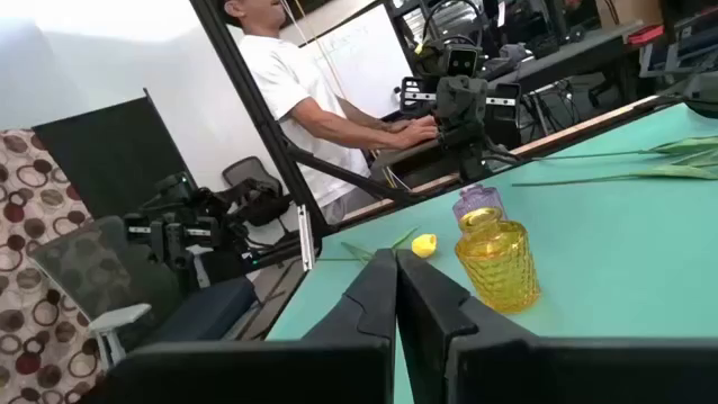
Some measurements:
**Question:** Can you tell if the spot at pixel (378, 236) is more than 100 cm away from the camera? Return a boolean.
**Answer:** false

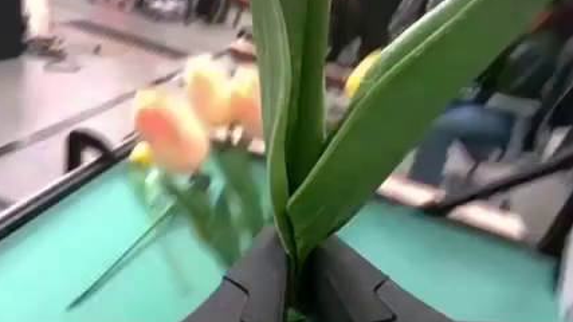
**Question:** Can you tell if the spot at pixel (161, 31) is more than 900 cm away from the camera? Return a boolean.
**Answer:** false

